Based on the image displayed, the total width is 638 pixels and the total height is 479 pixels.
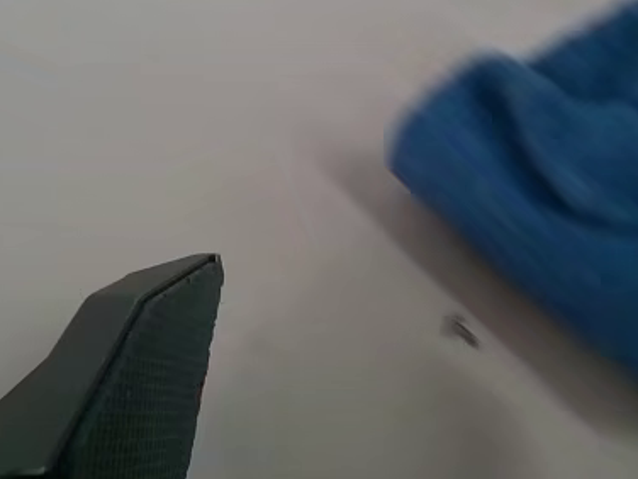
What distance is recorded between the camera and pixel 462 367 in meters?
0.121

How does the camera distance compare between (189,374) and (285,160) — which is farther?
(285,160)

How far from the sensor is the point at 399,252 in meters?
0.137

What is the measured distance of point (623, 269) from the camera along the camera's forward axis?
124 millimetres

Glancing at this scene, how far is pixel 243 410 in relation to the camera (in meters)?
0.101

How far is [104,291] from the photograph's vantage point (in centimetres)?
8.0

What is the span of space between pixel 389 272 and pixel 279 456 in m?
0.048

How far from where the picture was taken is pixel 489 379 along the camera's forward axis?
120mm

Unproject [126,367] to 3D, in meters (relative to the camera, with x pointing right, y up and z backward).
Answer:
(-0.019, -0.013, -0.070)

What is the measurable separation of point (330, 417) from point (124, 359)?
0.044 m

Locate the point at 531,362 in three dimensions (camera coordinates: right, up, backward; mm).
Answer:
(41, -24, -125)

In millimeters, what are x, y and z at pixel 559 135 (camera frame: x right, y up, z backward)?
(49, 22, -134)

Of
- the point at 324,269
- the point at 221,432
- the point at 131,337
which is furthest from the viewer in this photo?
the point at 324,269

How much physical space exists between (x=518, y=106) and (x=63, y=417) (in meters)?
0.105

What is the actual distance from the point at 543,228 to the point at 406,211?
0.031 meters

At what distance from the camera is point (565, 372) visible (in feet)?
0.412

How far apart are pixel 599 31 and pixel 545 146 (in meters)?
0.039

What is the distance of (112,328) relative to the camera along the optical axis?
0.073 meters

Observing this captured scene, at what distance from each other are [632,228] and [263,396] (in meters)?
0.080

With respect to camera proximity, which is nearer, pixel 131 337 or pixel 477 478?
pixel 131 337

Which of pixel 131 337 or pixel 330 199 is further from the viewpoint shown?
pixel 330 199

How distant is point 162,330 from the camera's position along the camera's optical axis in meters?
0.079

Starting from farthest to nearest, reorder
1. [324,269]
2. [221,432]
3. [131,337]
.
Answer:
[324,269] > [221,432] > [131,337]
